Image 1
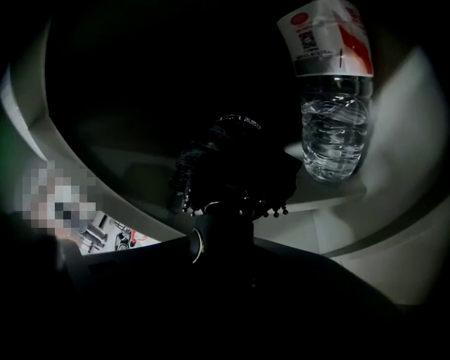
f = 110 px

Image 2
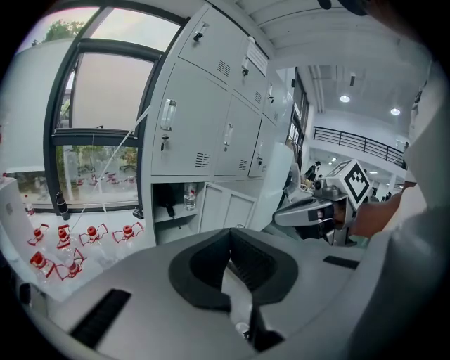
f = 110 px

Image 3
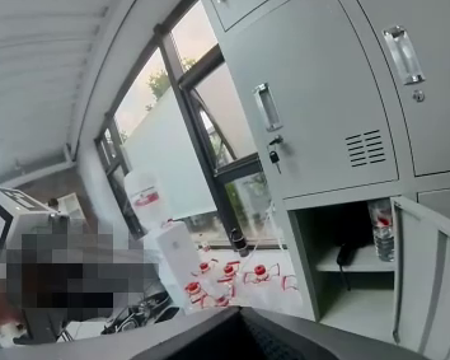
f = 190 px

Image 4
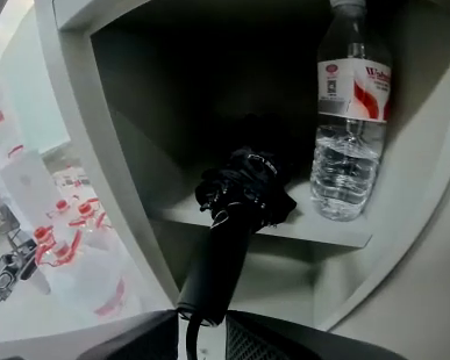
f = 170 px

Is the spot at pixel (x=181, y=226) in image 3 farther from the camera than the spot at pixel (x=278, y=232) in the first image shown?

yes

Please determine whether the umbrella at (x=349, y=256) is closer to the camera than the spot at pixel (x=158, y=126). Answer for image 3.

yes

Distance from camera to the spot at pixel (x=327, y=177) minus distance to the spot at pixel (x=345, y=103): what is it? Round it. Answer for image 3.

6 centimetres

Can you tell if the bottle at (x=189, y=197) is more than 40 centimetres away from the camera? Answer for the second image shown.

yes

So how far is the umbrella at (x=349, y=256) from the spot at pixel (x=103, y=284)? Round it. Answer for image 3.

62 centimetres

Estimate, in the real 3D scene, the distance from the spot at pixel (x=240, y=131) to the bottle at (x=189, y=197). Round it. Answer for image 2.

49 centimetres

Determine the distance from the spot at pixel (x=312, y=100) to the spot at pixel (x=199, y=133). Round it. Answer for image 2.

708 centimetres

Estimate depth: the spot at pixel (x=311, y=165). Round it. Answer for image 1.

11 centimetres

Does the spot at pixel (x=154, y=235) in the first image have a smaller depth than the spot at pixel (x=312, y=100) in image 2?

yes

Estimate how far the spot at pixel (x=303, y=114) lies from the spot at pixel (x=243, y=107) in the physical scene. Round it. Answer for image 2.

551 centimetres

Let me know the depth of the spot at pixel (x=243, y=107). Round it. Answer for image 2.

53 centimetres

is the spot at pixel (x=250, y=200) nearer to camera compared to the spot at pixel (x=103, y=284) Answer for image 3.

no

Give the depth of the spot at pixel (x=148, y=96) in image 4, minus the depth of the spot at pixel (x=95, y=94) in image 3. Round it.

-211 centimetres

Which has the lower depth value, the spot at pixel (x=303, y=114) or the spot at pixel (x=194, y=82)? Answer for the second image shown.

the spot at pixel (x=194, y=82)

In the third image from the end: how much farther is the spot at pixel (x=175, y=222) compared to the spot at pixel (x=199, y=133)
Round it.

33 centimetres

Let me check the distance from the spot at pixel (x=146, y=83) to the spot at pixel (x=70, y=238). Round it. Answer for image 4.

74 centimetres

